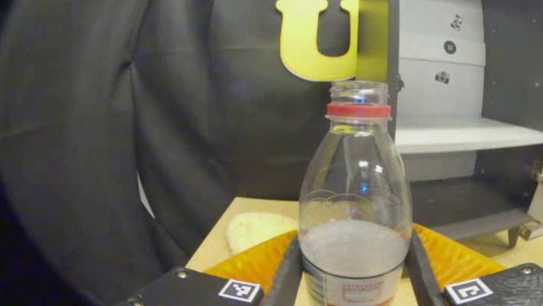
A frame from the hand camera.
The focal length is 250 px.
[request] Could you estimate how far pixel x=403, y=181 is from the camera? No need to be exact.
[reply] Pixel x=403, y=181 sits about 10 centimeters away.
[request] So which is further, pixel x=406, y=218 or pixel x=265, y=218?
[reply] Pixel x=265, y=218 is more distant.
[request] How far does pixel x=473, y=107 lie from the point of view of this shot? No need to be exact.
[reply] Pixel x=473, y=107 sits about 50 centimeters away.
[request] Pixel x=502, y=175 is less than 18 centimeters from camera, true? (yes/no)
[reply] no
